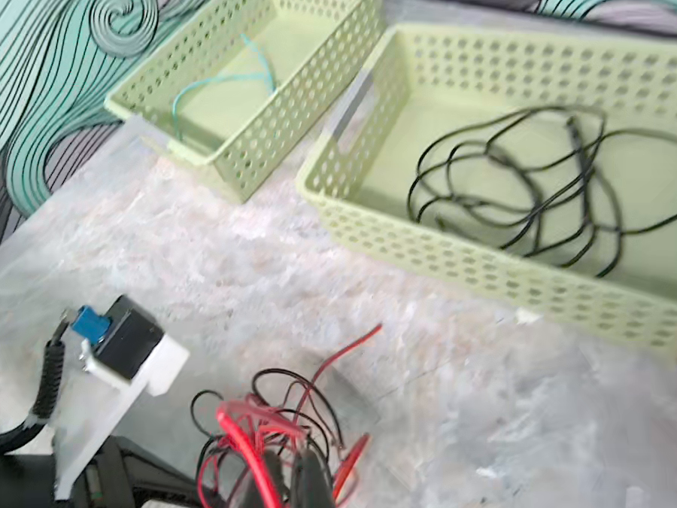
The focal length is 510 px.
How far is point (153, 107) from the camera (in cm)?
64.4
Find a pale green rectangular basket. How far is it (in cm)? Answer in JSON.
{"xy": [443, 78], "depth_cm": 51.8}
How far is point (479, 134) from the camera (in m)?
0.498
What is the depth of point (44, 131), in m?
0.670
